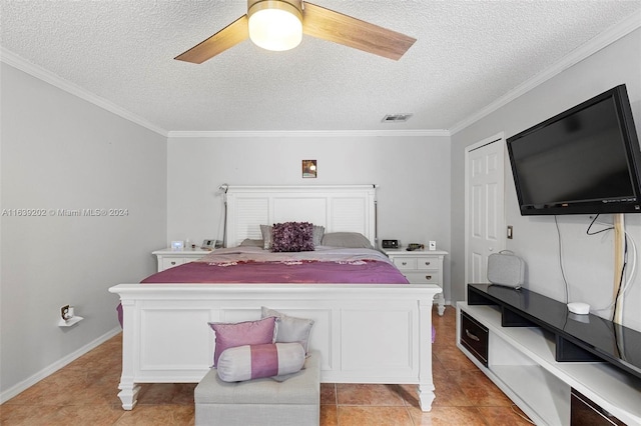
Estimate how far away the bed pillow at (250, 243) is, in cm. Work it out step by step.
Endpoints: (241, 242), (264, 243)
Physical span ≈ 29.8 cm
Span in pixels = √((264 − 241)² + (243 − 242)²) = 23 px
Focal length ≈ 310 px
Depth = focal length × physical span / span in pixels = 310 × 29.8 / 23 = 401.7 cm
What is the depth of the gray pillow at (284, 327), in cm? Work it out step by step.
Endpoints: (261, 318), (311, 331)
Physical span ≈ 30.9 cm
Span in pixels = √((311 − 261)² + (331 − 318)²) = 52 px
Depth = focal length × physical span / span in pixels = 310 × 30.9 / 52 = 184.2 cm
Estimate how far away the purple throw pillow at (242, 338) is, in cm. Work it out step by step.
Endpoints: (208, 325), (276, 319)
Physical span ≈ 38.5 cm
Span in pixels = √((276 − 208)² + (325 − 319)²) = 68 px
Depth = focal length × physical span / span in pixels = 310 × 38.5 / 68 = 175.5 cm
